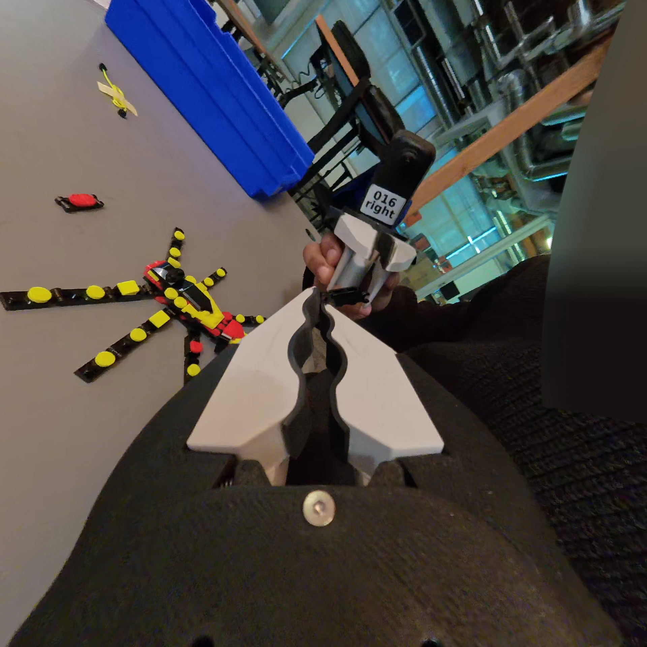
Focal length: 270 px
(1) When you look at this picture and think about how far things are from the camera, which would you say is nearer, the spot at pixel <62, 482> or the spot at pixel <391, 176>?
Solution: the spot at pixel <62, 482>
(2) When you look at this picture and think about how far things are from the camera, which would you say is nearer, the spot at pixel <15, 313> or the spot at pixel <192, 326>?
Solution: the spot at pixel <15, 313>
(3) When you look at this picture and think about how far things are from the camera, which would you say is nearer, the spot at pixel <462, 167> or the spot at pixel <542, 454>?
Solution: the spot at pixel <542, 454>
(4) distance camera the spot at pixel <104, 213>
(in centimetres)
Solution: 19.8 centimeters
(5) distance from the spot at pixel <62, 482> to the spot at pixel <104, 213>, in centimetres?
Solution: 17.7 centimeters
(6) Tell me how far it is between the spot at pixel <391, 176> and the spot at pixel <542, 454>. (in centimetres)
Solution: 24.9 centimeters
